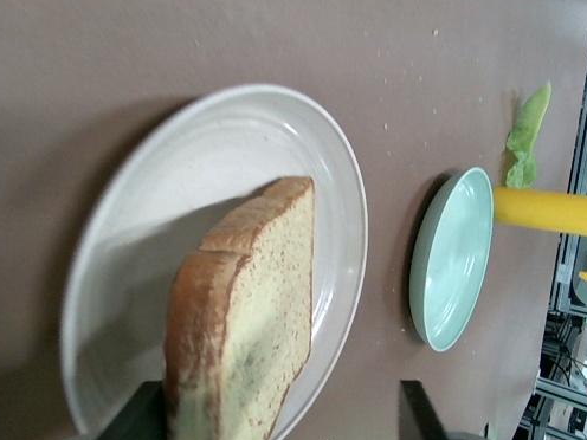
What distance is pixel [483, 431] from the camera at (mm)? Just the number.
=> 870
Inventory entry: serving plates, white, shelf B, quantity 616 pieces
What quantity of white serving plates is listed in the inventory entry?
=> 616 pieces
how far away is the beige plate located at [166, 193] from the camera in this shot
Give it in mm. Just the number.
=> 192
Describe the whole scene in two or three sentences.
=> The view is turned sideways and shows a brownish tabletop with a slice of bread on a pale plate. Farther away are a small light green dish, a yellow object and a piece of something leafy and green. Metal framing and some cables can be seen in the background on the right.
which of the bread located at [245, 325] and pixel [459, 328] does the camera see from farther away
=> pixel [459, 328]
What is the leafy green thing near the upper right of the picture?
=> A piece of lettuce, or something like it
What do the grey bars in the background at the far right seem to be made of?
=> They seem to be made of metal.
